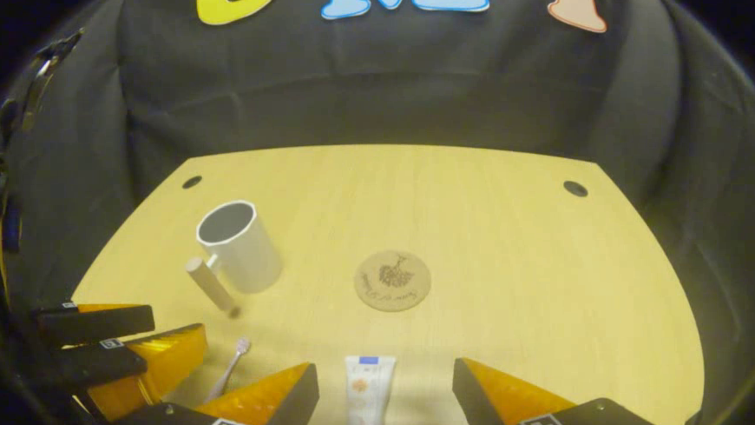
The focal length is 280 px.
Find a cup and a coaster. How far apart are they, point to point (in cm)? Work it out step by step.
Cup: pixel (223, 231), depth ≈ 30.6 cm
Coaster: pixel (393, 273), depth ≈ 32.9 cm
Offset across the image ≈ 21.9 cm
Depth offset = 32.9 − 30.6 = 2.3 cm
Total distance = √(offset across the image² + depth offset²) = √(21.9² + 2.3²) = 22.0 cm
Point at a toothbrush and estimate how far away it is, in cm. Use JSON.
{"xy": [242, 342], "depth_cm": 25.6}
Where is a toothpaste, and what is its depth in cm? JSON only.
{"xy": [366, 368], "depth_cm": 23.3}
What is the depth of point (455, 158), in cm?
56.3
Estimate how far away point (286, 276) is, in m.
0.337
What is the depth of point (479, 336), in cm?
26.2
